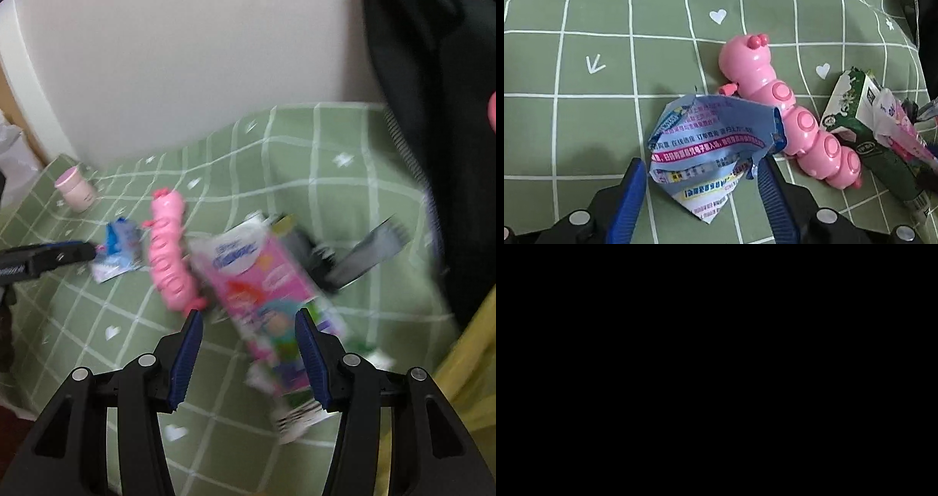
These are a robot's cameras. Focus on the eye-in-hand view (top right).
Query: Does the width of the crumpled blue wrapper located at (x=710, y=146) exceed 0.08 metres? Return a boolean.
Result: false
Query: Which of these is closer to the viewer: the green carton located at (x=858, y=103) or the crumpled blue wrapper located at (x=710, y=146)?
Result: In this photo, of the green carton located at (x=858, y=103) and the crumpled blue wrapper located at (x=710, y=146), the one closer to the camera is the crumpled blue wrapper.
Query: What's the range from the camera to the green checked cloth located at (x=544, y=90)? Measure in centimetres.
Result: In this image, the depth of the green checked cloth located at (x=544, y=90) is roughly 15.0 centimetres.
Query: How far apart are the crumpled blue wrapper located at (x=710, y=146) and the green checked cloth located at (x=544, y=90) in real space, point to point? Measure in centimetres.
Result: distance from the crumpled blue wrapper located at (x=710, y=146) to the green checked cloth located at (x=544, y=90) is roughly 10.4 centimetres
